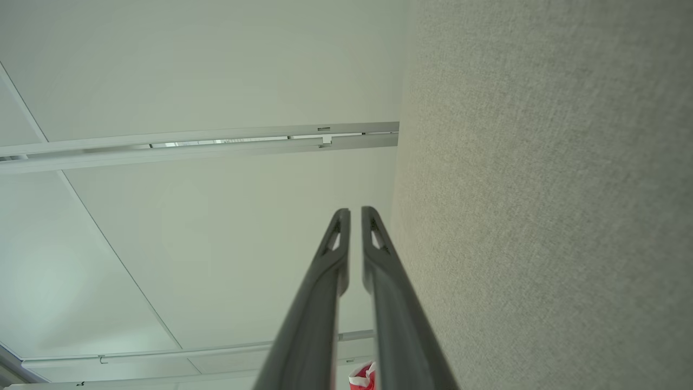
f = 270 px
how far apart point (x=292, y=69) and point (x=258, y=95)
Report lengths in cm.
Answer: Roughly 11.1 centimeters.
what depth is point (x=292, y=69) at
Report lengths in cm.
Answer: 67.4 centimeters from the camera.
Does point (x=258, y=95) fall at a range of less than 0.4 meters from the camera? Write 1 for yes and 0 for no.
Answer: 0
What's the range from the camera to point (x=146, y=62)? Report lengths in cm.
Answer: The depth is 61.8 centimeters.
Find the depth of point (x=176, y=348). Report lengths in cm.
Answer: Roughly 118.4 centimeters.
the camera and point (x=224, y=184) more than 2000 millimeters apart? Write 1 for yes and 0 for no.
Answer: 0
